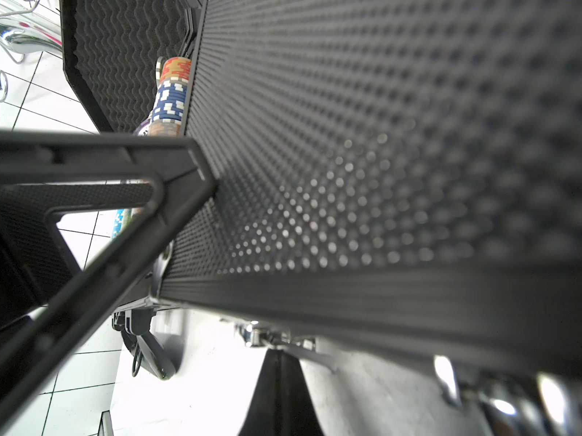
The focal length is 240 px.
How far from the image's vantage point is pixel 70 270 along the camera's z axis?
10.3 cm

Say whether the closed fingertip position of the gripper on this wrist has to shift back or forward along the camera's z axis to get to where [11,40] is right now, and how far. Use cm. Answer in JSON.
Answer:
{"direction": "forward", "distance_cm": 30.3}

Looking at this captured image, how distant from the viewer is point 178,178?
0.072m

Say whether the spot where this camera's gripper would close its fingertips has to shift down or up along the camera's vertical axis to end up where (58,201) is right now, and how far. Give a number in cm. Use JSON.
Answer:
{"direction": "up", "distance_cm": 5.7}

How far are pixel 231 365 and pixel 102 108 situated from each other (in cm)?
49.5

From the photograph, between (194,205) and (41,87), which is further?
(41,87)

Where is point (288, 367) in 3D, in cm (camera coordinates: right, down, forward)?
(-0.1, 4.5, 7.8)

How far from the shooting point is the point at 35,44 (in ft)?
1.362

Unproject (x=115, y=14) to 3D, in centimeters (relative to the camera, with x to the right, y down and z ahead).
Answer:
(-22.5, -24.3, 30.4)

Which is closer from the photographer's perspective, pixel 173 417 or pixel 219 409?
pixel 219 409

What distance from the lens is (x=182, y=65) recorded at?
0.204 m

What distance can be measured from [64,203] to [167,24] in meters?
0.251

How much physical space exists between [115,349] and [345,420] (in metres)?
0.609

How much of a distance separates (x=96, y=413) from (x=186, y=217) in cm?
65.6

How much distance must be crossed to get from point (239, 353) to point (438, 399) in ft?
0.390

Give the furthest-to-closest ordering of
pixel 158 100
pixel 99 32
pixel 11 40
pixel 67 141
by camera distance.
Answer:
1. pixel 11 40
2. pixel 99 32
3. pixel 158 100
4. pixel 67 141

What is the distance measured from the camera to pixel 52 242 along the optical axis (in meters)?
0.100

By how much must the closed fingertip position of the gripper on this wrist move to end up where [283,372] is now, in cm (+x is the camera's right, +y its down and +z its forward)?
(0.0, -0.6, -1.9)

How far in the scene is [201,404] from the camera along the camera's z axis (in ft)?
0.602

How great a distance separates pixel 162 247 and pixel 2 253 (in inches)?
3.16

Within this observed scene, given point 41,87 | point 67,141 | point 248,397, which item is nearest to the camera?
point 67,141

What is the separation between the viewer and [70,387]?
456mm

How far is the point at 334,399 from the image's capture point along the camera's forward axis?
3.85 inches

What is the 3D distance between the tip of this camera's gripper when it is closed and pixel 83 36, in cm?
49.6

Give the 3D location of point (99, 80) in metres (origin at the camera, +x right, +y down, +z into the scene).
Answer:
(-0.317, -0.212, 0.392)

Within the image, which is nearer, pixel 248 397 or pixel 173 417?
pixel 248 397

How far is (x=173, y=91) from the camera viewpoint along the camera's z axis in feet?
0.631
